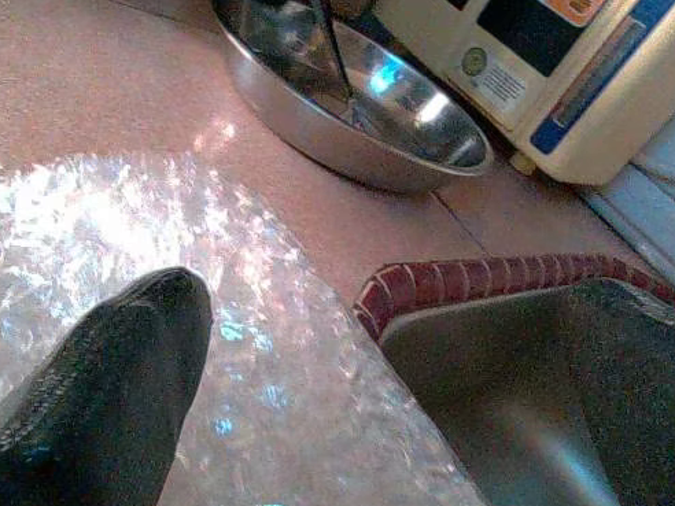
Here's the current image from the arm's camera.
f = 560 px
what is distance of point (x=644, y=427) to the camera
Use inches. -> approx. 3 inches
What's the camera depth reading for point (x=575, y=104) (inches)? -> approx. 13 inches
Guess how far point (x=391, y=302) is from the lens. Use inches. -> approx. 8 inches
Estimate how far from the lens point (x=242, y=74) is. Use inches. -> approx. 10 inches
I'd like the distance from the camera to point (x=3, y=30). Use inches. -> approx. 8 inches
